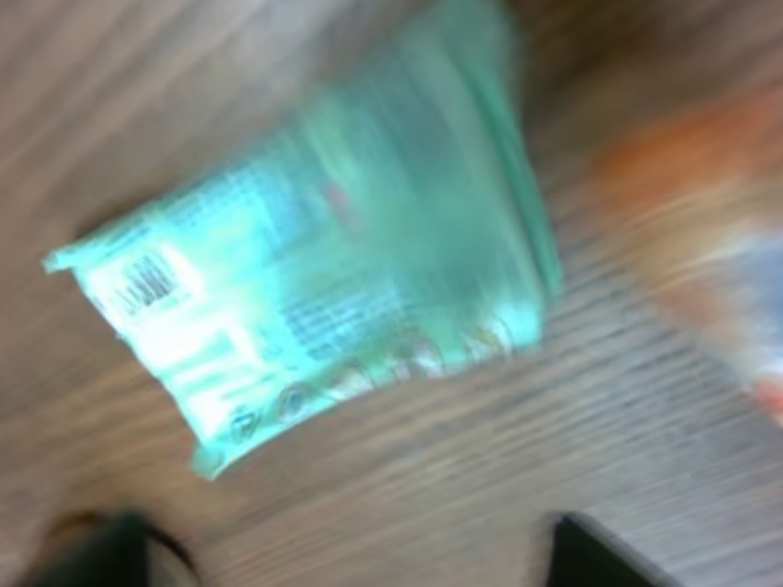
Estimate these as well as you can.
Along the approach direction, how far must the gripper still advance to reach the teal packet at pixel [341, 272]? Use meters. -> 0.079
